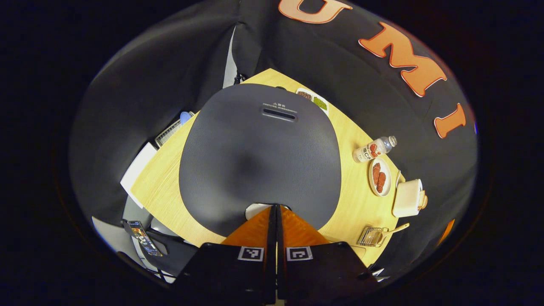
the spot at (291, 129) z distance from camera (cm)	18.6
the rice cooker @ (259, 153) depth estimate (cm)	16.2
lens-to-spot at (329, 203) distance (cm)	16.6
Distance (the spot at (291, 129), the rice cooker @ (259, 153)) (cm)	6.2
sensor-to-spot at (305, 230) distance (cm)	8.9
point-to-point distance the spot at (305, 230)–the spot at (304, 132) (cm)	14.6
